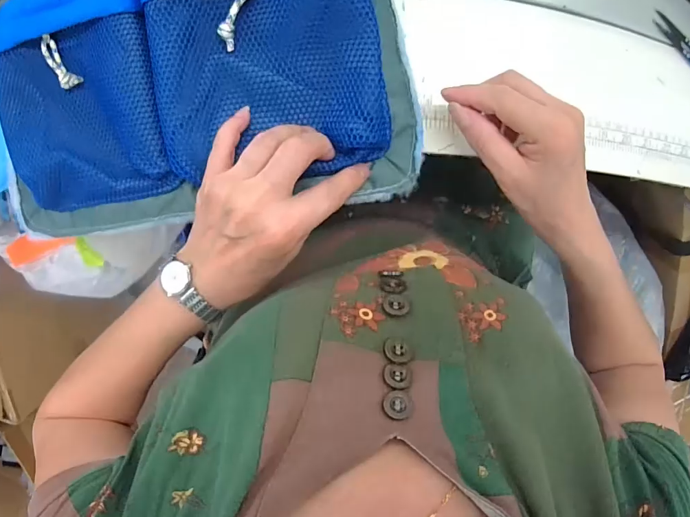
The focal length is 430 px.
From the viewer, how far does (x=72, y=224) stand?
290 millimetres

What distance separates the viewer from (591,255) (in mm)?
250

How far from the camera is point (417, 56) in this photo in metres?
0.27

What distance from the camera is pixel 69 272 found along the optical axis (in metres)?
0.58

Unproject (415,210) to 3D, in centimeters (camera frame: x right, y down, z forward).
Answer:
(7.3, -4.8, 43.3)

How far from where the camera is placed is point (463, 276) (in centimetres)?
24.7

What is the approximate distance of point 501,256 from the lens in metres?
0.45

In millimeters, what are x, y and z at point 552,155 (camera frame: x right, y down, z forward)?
(117, -54, 211)

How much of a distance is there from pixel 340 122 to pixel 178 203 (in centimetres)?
13.7

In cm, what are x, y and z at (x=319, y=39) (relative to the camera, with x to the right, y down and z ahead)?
(-1.2, -13.7, 24.2)

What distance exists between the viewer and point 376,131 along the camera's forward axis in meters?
0.27

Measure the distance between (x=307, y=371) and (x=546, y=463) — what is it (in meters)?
0.13

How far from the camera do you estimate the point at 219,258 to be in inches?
10.07

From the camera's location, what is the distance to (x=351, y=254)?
0.35 metres
